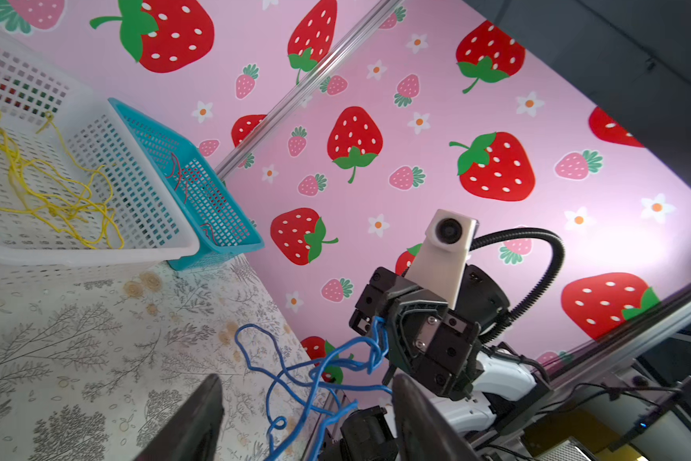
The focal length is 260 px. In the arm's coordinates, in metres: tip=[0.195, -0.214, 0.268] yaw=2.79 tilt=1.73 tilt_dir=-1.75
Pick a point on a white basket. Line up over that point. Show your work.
White basket: pixel (26, 255)
Spot straight below the gripper: below the picture
Gap right in the picture ≈ -0.154 m
Gap up in the picture ≈ 0.118 m
Picture right, in the arm's axes = (cos(yaw), sin(yaw)) = (cos(2.79), sin(2.79)) = (-0.939, 0.344)
Picture up, in the arm's axes = (-sin(yaw), cos(yaw)) = (-0.344, -0.939)
Move = gap right × picture right + gap up × picture up = -0.154 × (-0.939, 0.344) + 0.118 × (-0.344, -0.939) = (0.104, -0.164) m
Goal = tip + move = (0.195, -0.214) + (0.104, -0.164) = (0.299, -0.378) m
Length of the move = √(0.104² + (-0.164)²) = 0.194 m
Lined up already (within 0.02 m)? 0.194 ≥ 0.02, so no
